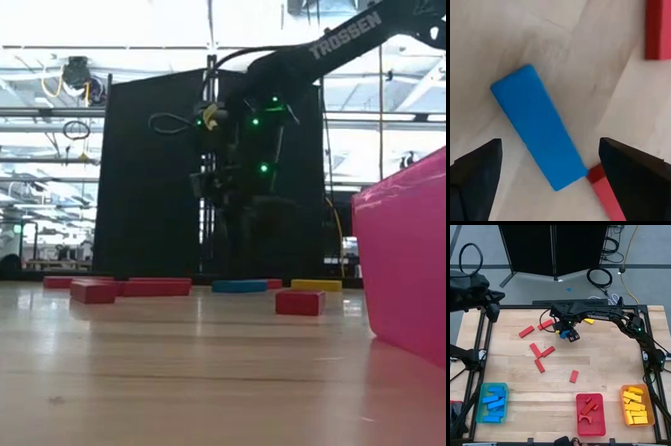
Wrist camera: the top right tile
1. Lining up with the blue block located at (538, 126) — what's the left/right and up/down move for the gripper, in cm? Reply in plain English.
0.6 cm to the left and 0.1 cm up to line up with the blue block located at (538, 126).
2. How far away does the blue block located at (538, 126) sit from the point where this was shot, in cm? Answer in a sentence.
Its depth is about 12.8 cm.
